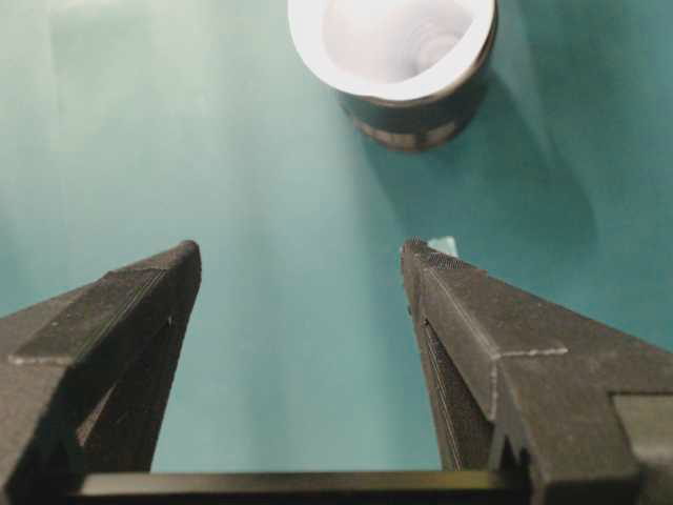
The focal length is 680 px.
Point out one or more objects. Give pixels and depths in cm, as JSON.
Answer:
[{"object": "cup", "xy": [394, 43], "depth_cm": 30.5}]

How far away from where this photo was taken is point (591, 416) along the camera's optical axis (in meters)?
0.07

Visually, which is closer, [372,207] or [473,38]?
[473,38]

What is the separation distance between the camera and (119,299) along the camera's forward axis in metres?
0.10

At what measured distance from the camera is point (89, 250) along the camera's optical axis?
1.120ft

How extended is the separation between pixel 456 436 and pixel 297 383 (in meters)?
0.20

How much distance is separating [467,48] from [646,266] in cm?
13.1

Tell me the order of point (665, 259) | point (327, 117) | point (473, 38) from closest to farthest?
point (473, 38)
point (665, 259)
point (327, 117)

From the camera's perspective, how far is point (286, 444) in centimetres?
31.2

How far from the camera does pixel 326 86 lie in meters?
0.34

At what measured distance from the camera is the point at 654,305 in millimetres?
297

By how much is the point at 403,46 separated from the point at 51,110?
0.19 meters

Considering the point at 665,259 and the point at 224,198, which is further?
the point at 224,198

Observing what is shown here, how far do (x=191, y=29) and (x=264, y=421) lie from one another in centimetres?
20.1

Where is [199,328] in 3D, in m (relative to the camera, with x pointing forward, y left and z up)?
(0.326, 0.063, -0.032)

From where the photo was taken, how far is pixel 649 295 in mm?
298

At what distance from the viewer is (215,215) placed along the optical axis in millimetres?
334

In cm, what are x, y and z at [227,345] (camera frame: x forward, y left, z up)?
(32.3, 5.0, -3.9)
